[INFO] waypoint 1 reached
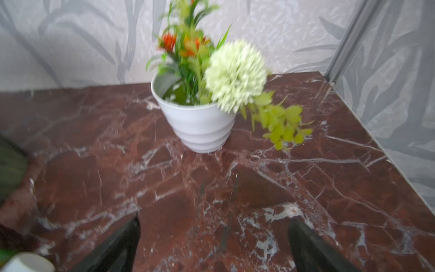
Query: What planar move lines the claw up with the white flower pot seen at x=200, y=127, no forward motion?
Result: left 1.3 cm and up 0.7 cm
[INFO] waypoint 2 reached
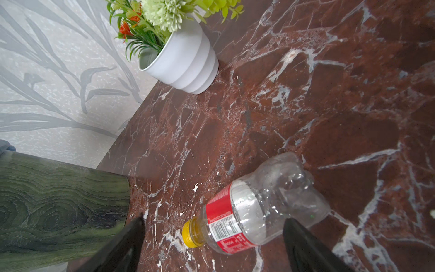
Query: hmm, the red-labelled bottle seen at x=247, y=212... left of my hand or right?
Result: right
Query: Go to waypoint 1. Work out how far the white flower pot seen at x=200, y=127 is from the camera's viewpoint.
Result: 20.3 cm
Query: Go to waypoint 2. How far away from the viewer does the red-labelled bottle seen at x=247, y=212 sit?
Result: 13.2 cm
